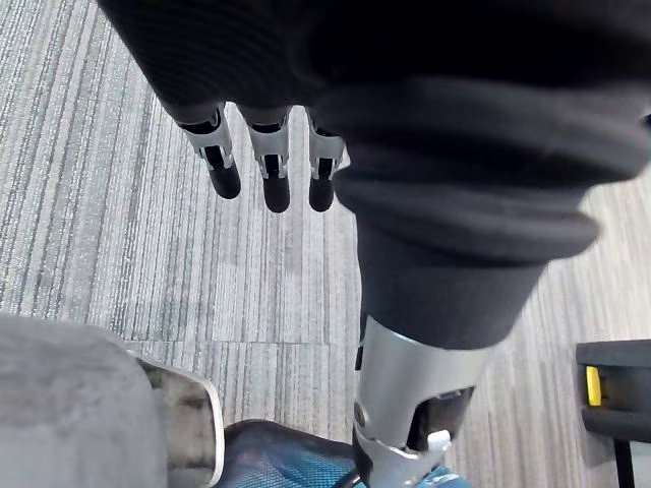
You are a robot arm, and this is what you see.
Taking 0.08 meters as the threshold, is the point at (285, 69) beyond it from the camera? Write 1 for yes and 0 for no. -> 0
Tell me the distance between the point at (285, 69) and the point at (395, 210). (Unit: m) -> 0.037 meters
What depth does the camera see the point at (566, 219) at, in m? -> 0.061 meters
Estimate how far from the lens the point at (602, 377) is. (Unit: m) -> 0.958 meters
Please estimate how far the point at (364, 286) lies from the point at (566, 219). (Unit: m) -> 0.046 meters
